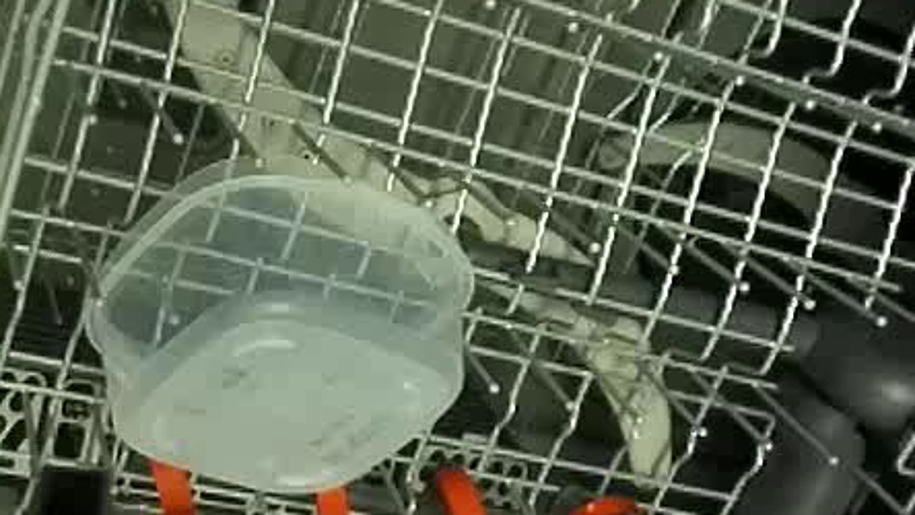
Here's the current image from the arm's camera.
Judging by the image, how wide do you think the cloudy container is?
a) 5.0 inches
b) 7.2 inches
b

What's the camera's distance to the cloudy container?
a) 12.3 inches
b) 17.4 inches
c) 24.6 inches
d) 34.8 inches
c

